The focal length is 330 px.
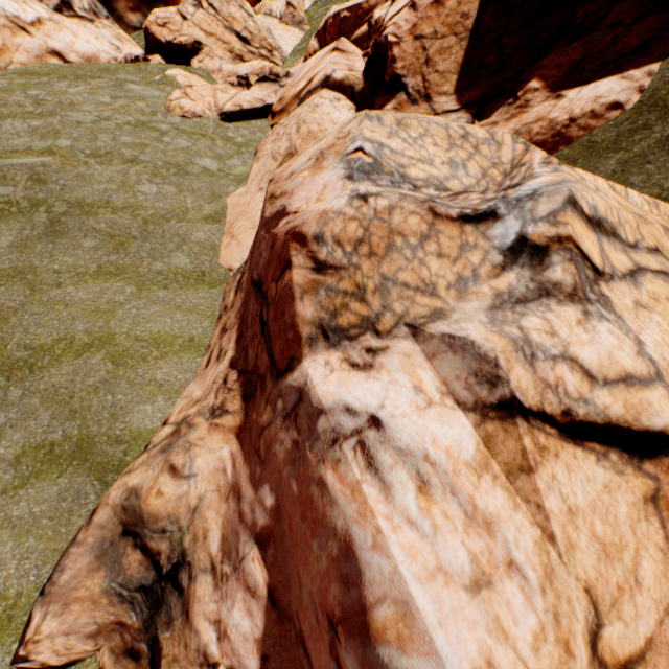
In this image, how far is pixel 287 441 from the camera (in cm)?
456

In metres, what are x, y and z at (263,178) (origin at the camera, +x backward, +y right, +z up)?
(-13.43, -2.83, 6.27)

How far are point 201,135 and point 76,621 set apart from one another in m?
18.4

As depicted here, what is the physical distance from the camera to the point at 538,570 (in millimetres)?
2619

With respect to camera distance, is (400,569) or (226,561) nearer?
(400,569)

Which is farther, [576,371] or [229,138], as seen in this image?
[229,138]

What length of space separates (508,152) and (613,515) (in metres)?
5.97

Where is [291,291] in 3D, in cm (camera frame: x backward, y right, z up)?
(-488, -63, 63)

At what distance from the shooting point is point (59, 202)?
12.7 metres

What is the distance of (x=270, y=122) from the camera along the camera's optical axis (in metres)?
18.4

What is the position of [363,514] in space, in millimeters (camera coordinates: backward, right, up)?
(-2975, 256, -1604)

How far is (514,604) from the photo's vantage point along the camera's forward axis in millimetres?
2408

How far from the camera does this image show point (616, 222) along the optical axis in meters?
4.73

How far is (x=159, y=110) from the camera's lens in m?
17.2

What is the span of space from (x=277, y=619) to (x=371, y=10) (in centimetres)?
2513

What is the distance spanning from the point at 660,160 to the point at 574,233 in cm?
803

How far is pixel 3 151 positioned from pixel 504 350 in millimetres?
20005

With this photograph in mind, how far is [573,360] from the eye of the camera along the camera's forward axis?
3.36m

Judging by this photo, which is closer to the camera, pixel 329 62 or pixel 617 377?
pixel 617 377

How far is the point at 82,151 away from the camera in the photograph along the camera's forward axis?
1420 centimetres

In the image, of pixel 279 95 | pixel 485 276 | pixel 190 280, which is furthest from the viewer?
pixel 279 95

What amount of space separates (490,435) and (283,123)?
17.1 metres

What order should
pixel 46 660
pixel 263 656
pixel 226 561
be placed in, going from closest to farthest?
pixel 263 656 < pixel 226 561 < pixel 46 660
